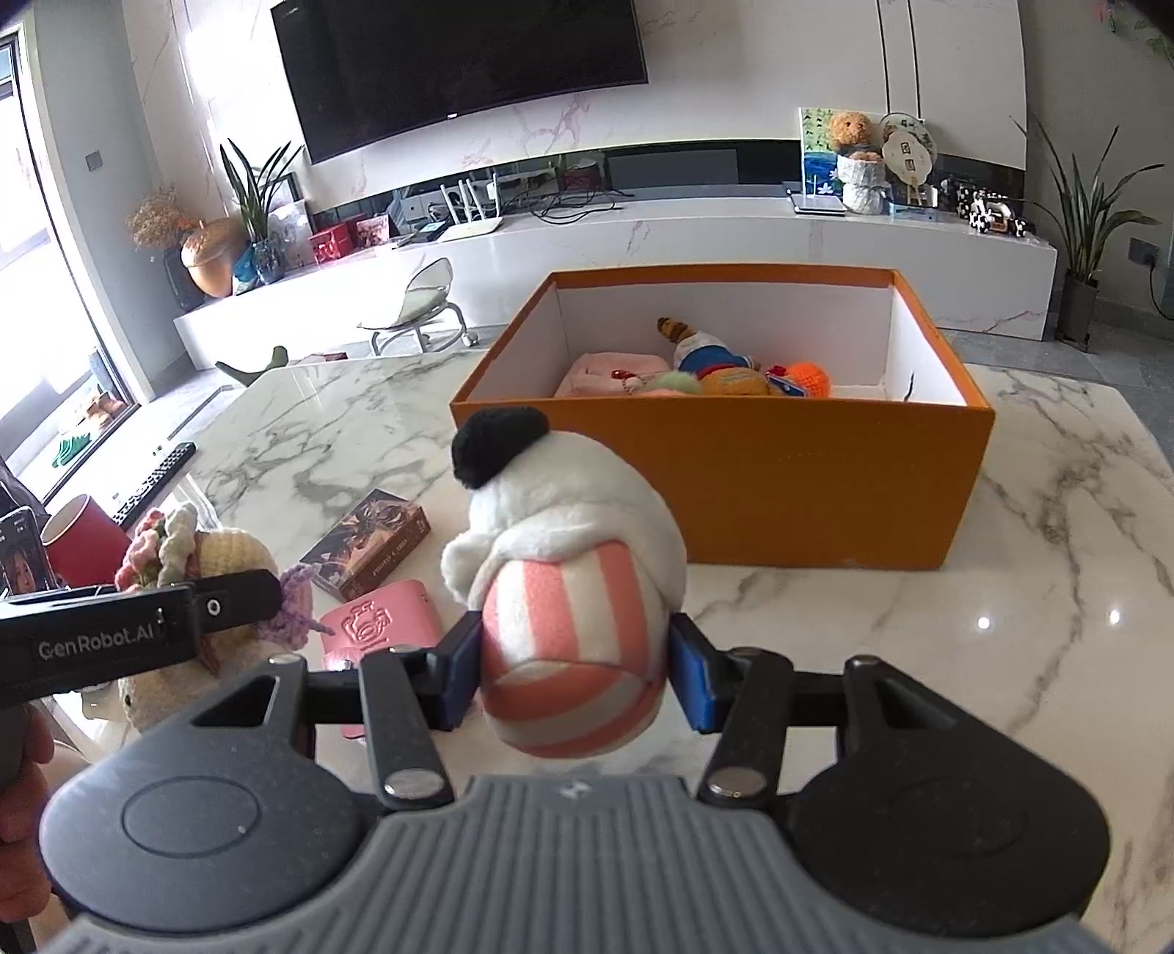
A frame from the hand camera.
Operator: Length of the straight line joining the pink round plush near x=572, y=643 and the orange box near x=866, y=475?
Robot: ~8.4 inches
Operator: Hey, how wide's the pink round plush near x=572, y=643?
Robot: ~1.6 inches
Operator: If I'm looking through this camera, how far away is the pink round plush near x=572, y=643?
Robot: ~4.4 inches
